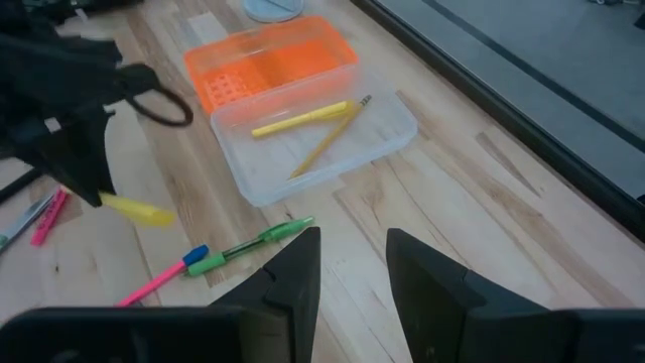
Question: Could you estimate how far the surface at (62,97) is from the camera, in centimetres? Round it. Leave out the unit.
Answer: 23

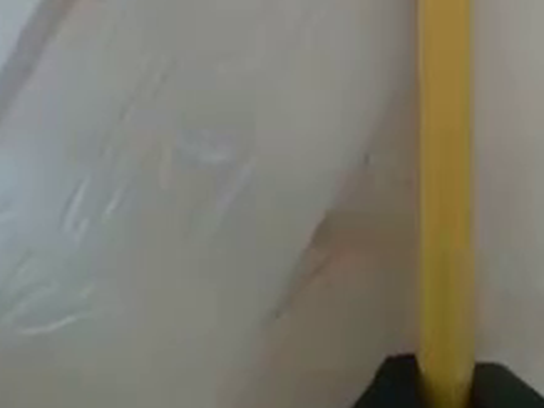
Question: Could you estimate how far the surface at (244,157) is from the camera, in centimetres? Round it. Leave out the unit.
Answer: 9

